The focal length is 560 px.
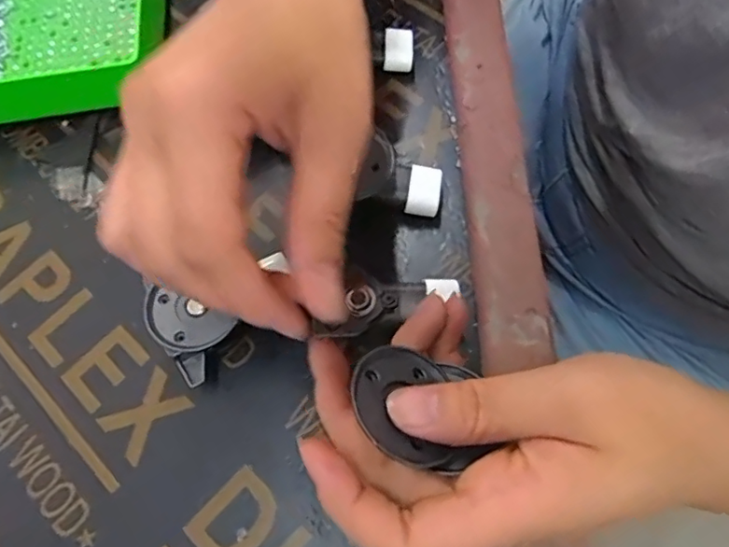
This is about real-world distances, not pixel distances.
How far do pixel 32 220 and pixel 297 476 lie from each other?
20.0 centimetres

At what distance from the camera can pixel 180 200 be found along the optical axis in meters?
0.154

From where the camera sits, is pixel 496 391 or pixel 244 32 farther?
pixel 496 391

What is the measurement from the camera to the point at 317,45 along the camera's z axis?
0.547ft

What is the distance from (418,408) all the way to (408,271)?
100 millimetres

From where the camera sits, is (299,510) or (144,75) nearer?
(144,75)

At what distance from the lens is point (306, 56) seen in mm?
162

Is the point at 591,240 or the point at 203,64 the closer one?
the point at 203,64

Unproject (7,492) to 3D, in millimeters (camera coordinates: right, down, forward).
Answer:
(-158, 97, 249)

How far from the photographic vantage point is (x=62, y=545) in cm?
23.8

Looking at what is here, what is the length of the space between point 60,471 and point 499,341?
0.203 metres

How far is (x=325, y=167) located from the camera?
6.60 inches

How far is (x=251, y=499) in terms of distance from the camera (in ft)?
0.778

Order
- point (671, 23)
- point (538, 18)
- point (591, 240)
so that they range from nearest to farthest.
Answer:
1. point (671, 23)
2. point (591, 240)
3. point (538, 18)

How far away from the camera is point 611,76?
31.4 centimetres

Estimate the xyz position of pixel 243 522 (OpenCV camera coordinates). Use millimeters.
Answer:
(-51, 104, 234)

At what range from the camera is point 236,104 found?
15.1 centimetres

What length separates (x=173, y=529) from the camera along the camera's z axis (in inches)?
9.29

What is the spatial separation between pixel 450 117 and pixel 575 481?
0.204 meters

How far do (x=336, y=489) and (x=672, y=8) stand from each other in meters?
0.251

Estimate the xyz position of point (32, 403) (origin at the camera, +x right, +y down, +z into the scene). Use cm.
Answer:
(-15.6, 6.1, 26.3)

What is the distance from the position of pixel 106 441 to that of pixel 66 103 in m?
0.185

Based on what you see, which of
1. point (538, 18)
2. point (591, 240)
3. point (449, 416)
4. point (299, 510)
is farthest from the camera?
point (538, 18)
